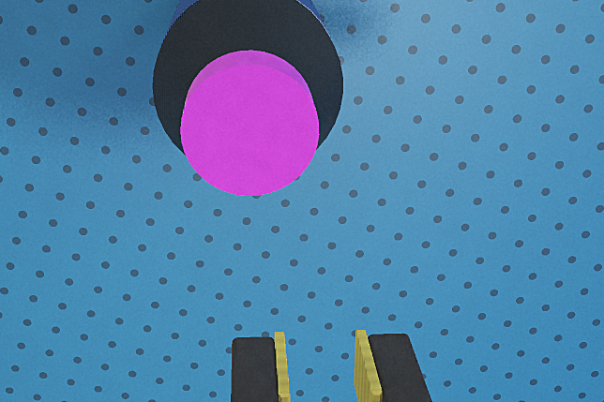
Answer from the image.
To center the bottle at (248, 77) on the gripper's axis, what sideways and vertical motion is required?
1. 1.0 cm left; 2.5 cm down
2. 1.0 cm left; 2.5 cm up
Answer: 2.
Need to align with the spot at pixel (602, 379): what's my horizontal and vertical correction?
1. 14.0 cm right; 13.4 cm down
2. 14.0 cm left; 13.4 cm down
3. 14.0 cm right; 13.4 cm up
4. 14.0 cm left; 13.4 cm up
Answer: 1.
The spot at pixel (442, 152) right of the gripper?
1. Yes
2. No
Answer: 1.
